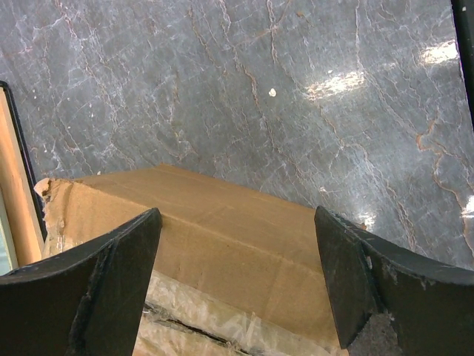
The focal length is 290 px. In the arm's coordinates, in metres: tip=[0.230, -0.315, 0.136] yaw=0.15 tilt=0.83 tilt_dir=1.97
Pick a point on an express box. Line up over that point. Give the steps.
Express box: at (223, 244)
Spot straight below the gripper: (276, 187)
Gap right in the picture: about -0.006 m
Gap up in the picture: about -0.013 m
Picture right, in the arm's axes = (cos(yaw), sin(yaw)) = (cos(0.15), sin(0.15)) = (0.989, 0.149)
Picture up, in the arm's axes = (-sin(yaw), cos(yaw)) = (-0.149, 0.989)
Move = gap right * picture right + gap up * picture up = -0.006 * (0.989, 0.149) + (-0.013) * (-0.149, 0.989) = (-0.004, -0.014) m
New position = tip + move = (0.230, -0.315) + (-0.004, -0.014) = (0.226, -0.329) m
Distance to move = sqrt((-0.004)^2 + (-0.014)^2) = 0.015 m
Lined up already (within 0.02 m)? 0.015 < 0.02, so yes
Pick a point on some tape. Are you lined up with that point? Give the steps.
Tape: at (201, 309)
Spot straight below the gripper: (276, 187)
Gap right in the picture: about -0.017 m
Gap up in the picture: about -0.048 m
Picture right, in the arm's axes = (cos(yaw), sin(yaw)) = (cos(0.15), sin(0.15)) = (0.989, 0.149)
Picture up, in the arm's axes = (-sin(yaw), cos(yaw)) = (-0.149, 0.989)
Move = gap right * picture right + gap up * picture up = -0.017 * (0.989, 0.149) + (-0.048) * (-0.149, 0.989) = (-0.010, -0.050) m
New position = tip + move = (0.230, -0.315) + (-0.010, -0.050) = (0.220, -0.365) m
Distance to move = sqrt((-0.010)^2 + (-0.050)^2) = 0.051 m
Lined up (within 0.02 m)? 0.051 >= 0.02, so no
